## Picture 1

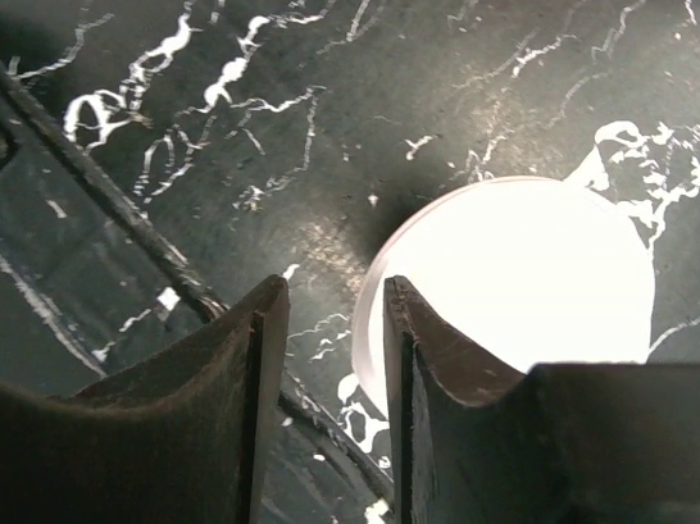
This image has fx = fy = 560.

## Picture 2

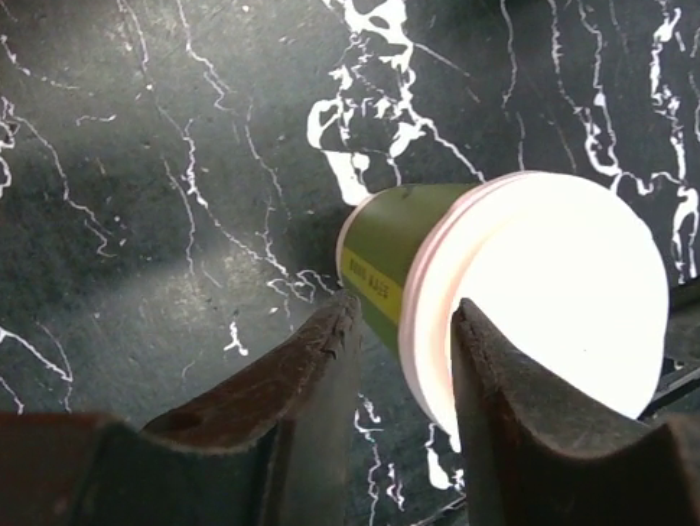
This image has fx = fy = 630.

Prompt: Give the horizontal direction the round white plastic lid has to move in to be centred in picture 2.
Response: Left.

